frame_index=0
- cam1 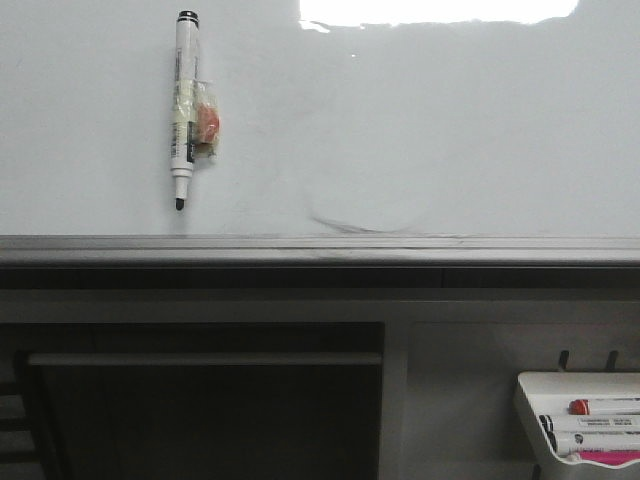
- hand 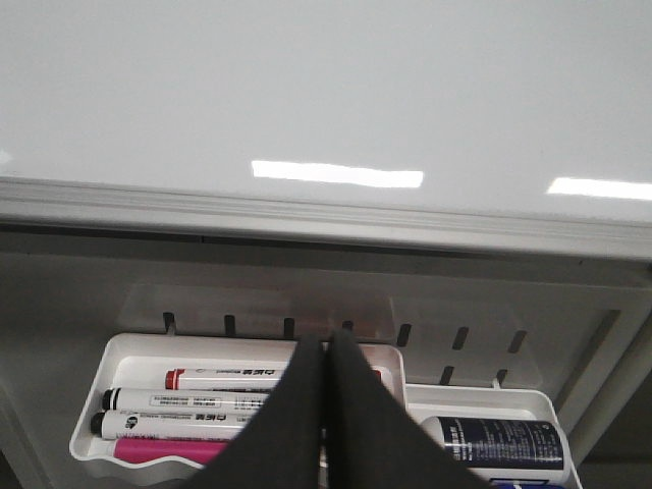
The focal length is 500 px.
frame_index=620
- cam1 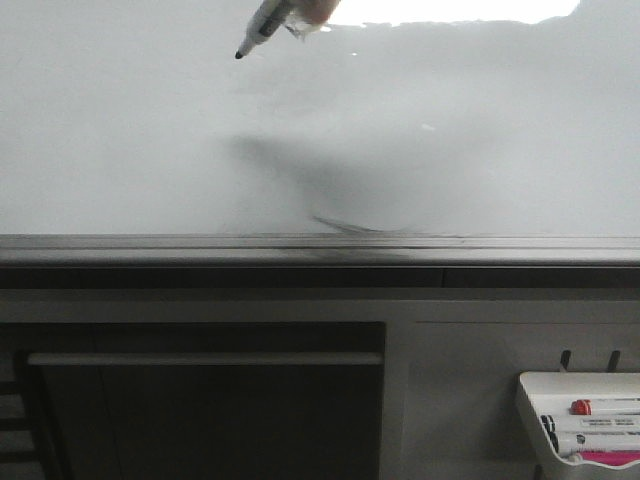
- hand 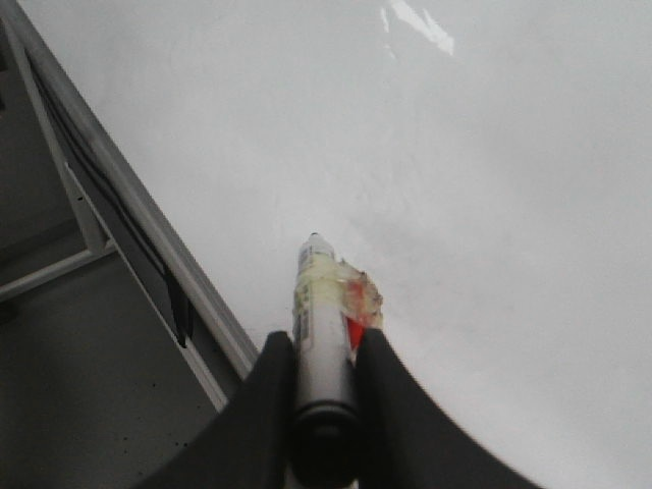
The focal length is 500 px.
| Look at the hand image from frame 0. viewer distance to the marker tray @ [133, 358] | 340 millimetres |
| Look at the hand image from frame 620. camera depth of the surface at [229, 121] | 309 millimetres |
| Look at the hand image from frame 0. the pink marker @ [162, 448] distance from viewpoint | 295 millimetres |
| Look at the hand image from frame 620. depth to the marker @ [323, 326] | 121 millimetres |
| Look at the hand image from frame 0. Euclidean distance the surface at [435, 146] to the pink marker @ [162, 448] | 231 millimetres |
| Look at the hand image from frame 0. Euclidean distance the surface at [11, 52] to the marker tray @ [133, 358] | 201 millimetres |
